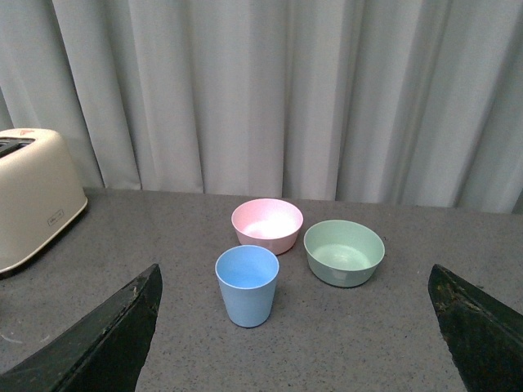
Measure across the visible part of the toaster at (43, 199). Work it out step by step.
Real size ≈ 20.1 cm
Opposite edges: (43, 129), (43, 246)
Size in the image = 246 − 129 = 117 px
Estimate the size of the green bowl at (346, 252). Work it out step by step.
Real size ≈ 11.7 cm
Opposite edges: (306, 253), (384, 253)
Size in the image = 384 − 306 = 78 px
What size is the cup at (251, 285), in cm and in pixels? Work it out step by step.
Real size ≈ 9.9 cm
Opposite edges: (241, 246), (262, 322)
Size in the image = √((262 − 241)² + (322 − 246)²) = 79 px
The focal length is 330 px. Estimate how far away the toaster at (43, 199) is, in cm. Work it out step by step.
Distance from the camera = focal length × real size / size in the image = 330 × 20.1 / 117 = 56.7 cm
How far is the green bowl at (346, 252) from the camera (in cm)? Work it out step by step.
Distance from the camera = focal length × real size / size in the image = 330 × 11.7 / 78 = 49.5 cm
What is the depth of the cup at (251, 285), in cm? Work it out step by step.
Distance from the camera = focal length × real size / size in the image = 330 × 9.9 / 79 = 41.4 cm
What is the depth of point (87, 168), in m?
0.691
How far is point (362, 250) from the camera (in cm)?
52.0
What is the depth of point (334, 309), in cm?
43.8
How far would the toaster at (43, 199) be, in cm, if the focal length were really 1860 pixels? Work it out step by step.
Distance from the camera = focal length × real size / size in the image = 1860 × 20.1 / 117 = 319.5 cm
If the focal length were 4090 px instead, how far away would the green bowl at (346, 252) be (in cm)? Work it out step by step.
Distance from the camera = focal length × real size / size in the image = 4090 × 11.7 / 78 = 613.5 cm
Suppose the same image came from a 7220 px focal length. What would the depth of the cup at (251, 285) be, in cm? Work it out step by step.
Distance from the camera = focal length × real size / size in the image = 7220 × 9.9 / 79 = 904.8 cm
